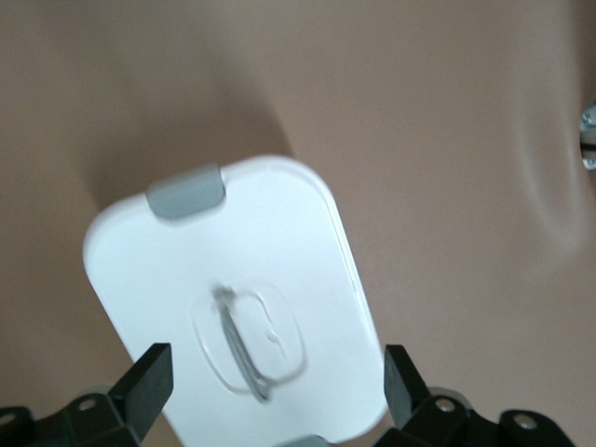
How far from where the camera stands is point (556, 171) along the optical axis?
48.1 cm

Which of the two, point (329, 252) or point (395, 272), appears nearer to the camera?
point (329, 252)

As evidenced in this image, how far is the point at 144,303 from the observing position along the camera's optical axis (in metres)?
0.330

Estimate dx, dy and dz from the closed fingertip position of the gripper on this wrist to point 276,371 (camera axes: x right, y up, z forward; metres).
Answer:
(-0.015, -0.085, 0.205)

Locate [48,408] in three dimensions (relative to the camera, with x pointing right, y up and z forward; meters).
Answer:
(-0.370, -0.266, 0.526)

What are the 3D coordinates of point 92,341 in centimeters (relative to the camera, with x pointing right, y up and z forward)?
(-29.2, -15.9, 50.1)

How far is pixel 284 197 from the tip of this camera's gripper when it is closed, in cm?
17.1

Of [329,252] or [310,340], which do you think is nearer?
[329,252]

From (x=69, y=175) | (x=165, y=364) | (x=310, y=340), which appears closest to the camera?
(x=165, y=364)

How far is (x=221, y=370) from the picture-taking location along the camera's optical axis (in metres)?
0.363

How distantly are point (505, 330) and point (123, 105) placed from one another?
0.613 m

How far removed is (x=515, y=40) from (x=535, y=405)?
563 millimetres

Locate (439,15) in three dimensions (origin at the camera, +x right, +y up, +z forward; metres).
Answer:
(0.160, 0.246, 0.415)

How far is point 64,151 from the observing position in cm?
42.7

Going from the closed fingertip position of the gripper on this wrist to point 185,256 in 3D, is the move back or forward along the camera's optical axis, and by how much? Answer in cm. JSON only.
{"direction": "forward", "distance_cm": 15.4}

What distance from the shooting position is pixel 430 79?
434mm

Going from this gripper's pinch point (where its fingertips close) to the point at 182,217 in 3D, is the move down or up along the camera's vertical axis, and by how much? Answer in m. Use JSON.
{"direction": "up", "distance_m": 0.071}

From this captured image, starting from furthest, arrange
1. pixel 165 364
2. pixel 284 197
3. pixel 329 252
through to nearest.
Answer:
pixel 329 252 → pixel 284 197 → pixel 165 364

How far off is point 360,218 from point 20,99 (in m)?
0.426

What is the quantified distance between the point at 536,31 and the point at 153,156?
48.5cm

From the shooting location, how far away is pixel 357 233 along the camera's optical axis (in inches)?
19.04

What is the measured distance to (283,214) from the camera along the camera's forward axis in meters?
0.315

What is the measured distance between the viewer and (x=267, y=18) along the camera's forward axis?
40.3cm

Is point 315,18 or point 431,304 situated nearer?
point 315,18

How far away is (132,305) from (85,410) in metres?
0.246

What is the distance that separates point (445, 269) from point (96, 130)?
487 mm

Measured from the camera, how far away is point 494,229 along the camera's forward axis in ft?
1.633
